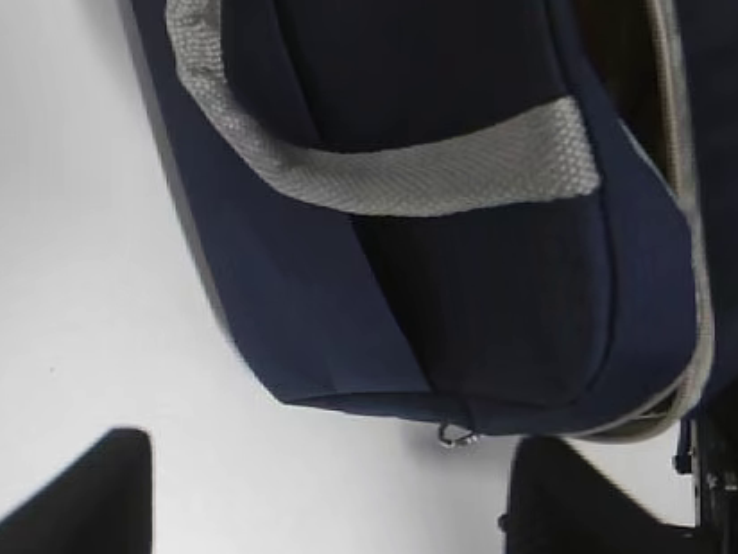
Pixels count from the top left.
Compute the distance along the gripper's forward axis from the finger tips to the bag at column 531, row 149. Measure in millimeters. 58 millimeters
Left or right: where is the bag at column 531, row 149 relative to the jaws? right
Is moving up or moving down in the wrist cam view what aims the gripper at the bag at column 531, row 149? up
